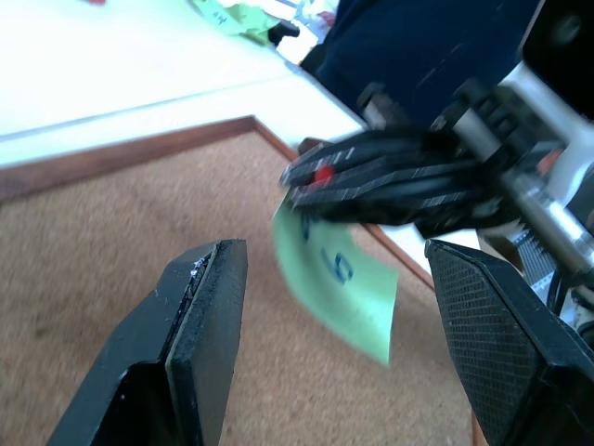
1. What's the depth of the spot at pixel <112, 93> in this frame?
27.1 cm
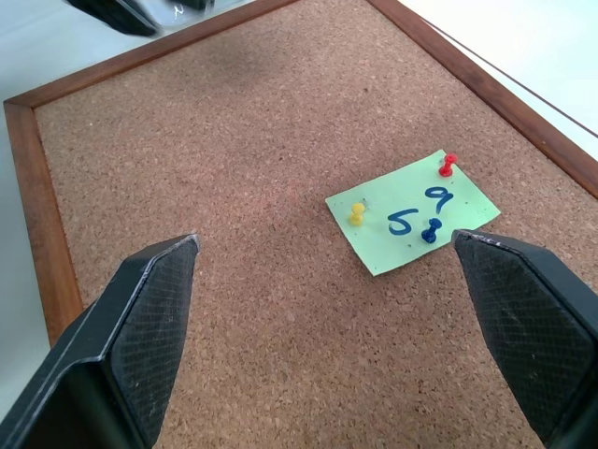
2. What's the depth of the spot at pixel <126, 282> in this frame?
6.9 cm
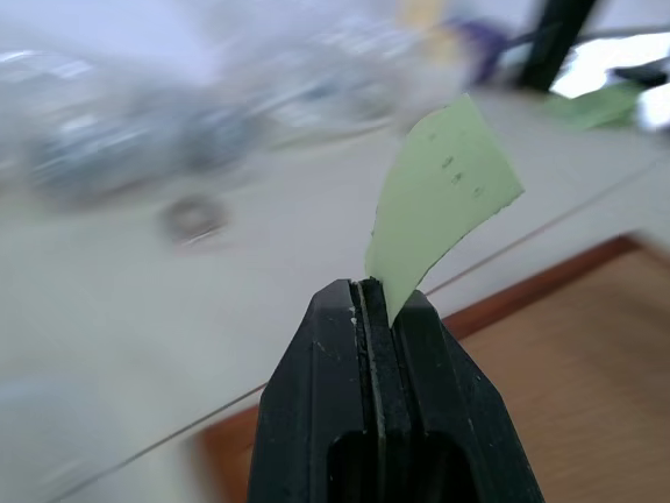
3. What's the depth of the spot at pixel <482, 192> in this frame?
7.2 cm
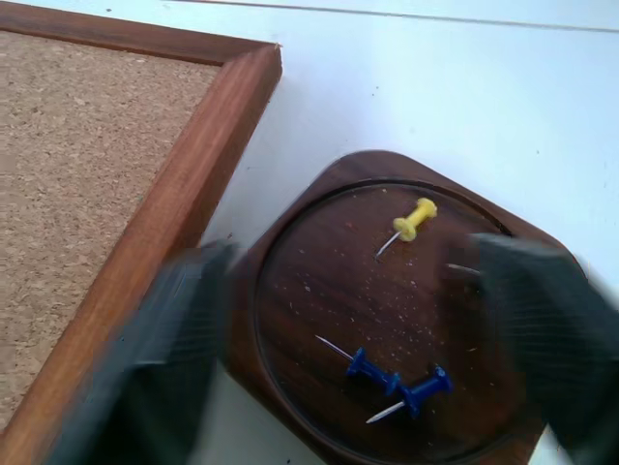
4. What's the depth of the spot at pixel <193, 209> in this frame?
12.7 cm
